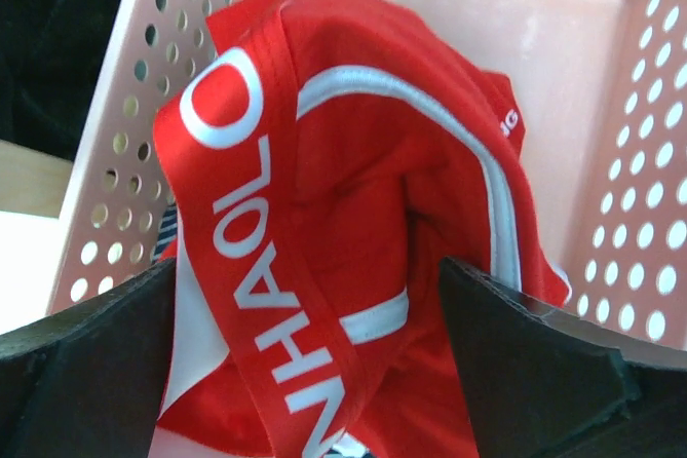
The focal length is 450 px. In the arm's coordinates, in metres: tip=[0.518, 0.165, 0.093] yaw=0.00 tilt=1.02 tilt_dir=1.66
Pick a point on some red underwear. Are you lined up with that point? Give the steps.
Red underwear: pixel (334, 173)
Going straight down, the gripper lands at: (310, 264)
Error right in the picture ≈ 0.010 m
Error up in the picture ≈ 0.027 m
Picture right, in the arm's axes = (cos(yaw), sin(yaw)) = (cos(0.00), sin(0.00)) = (1.000, 0.000)
Picture up, in the arm's axes = (-sin(yaw), cos(yaw)) = (0.000, 1.000)
Move = error right × picture right + error up × picture up = 0.010 × (1.000, 0.000) + 0.027 × (0.000, 1.000) = (0.010, 0.027) m
New position = tip + move = (0.518, 0.165) + (0.010, 0.027) = (0.528, 0.192) m
Distance to move = √(0.010² + 0.027²) = 0.029 m
Lined up (within 0.02 m)? 0.029 ≥ 0.02, so no
